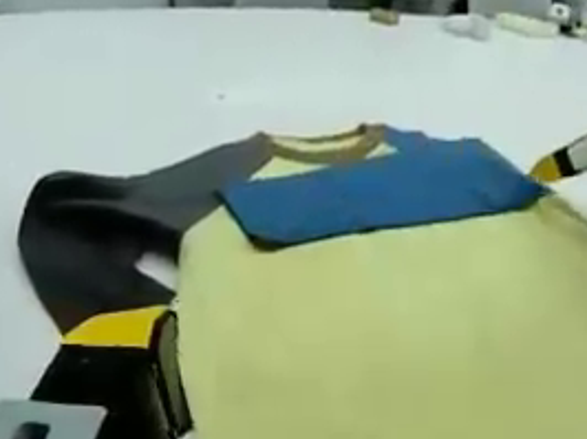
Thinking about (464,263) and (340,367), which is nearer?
(340,367)

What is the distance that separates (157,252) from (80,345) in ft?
0.735

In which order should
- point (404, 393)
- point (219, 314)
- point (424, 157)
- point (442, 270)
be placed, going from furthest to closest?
point (424, 157) > point (442, 270) > point (219, 314) > point (404, 393)

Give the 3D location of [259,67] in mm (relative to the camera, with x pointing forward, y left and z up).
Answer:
(693, 58, 227)

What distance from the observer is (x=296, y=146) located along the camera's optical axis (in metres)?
0.462

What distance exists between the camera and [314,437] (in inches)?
8.50

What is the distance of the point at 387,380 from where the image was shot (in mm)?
244

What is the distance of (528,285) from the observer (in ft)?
0.999

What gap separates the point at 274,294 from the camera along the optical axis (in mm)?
298

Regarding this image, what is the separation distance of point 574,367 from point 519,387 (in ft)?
0.139

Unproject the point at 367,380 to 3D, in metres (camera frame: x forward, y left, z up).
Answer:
(0.245, -0.035, -0.089)

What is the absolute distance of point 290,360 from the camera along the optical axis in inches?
10.07

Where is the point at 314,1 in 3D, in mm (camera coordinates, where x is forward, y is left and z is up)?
(1955, -61, 971)

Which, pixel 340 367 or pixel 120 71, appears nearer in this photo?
pixel 340 367

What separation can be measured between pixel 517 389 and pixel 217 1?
207.8 cm

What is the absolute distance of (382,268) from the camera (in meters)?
0.323

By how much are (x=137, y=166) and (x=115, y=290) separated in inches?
6.32

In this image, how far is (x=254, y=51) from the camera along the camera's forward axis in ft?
2.494

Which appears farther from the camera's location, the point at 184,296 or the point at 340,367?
the point at 184,296

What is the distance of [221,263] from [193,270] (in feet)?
0.068

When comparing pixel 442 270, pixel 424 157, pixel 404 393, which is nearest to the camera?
pixel 404 393

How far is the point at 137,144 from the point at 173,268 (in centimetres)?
18.8

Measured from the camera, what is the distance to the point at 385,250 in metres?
0.340
